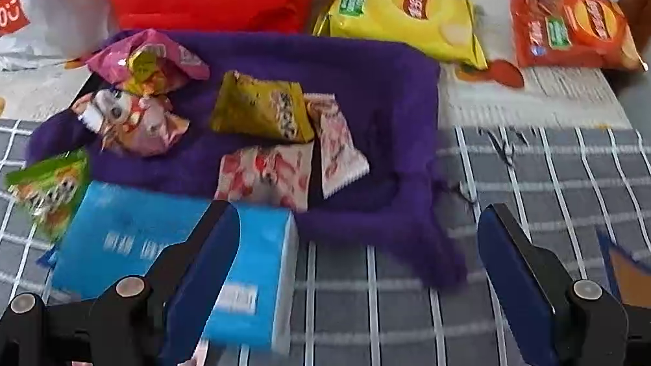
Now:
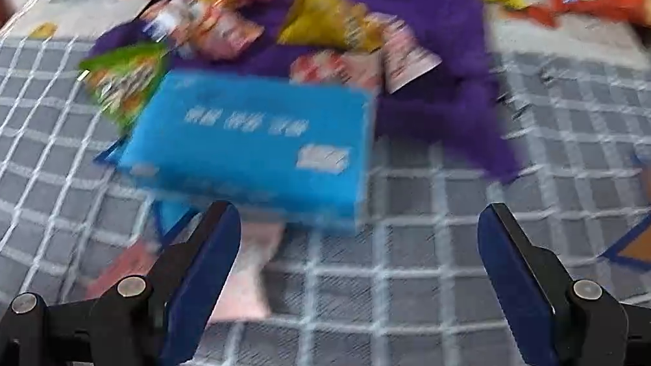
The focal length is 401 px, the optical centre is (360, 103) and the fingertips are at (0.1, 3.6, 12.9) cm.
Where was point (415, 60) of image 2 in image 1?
[347, 160]
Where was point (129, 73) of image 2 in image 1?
[53, 186]
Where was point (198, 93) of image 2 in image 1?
[115, 215]
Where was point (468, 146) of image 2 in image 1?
[406, 254]
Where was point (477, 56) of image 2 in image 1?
[420, 149]
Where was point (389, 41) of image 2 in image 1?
[323, 132]
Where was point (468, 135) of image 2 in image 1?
[405, 243]
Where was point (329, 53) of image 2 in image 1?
[257, 151]
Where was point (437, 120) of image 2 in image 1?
[370, 231]
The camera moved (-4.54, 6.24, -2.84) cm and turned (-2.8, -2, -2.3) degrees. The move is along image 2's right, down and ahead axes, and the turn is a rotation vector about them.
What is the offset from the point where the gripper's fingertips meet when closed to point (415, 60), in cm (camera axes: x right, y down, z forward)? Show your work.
Match in image 1: (347, 160)
Lens distortion: small
With the camera's turn undone = (347, 160) rotated by (2.8, 2, 2.3) degrees = (359, 140)
Disparity in y = 140 - 60 = 80 px
Pixels from centre = 140 - 103 = 37 px
Depth = (focal length × move down - pixels from centre × move ahead) / disparity = (401 × 6.24 - 37 × (-2.84)) / 80 = (2502.24 - (-105.08)) / 80 = 2607.32 / 80 = 32.6 cm
Right of the camera ≈ 4.6 cm
Down from the camera ≈ -3.6 cm
Offset = (right, down, depth) - fingertips = (4.6, -3.6, 32.6) - (0.1, 3.6, 12.9) = (4.5, -7.2, 19.7) cm
If I closed now, would that point be between the fingertips? no
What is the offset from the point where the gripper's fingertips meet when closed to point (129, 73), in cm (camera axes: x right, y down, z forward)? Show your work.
Match in image 1: (53, 186)
Lens distortion: too large to triangulate
Estimated depth ≈ 25.9 cm
Right of the camera ≈ -17.0 cm
Down from the camera ≈ -2.3 cm
Offset = (right, down, depth) - fingertips = (-17.0, -2.3, 25.9) - (0.1, 3.6, 12.9) = (-17.1, -5.9, 13.0) cm
If I closed now, would that point be between the fingertips? no
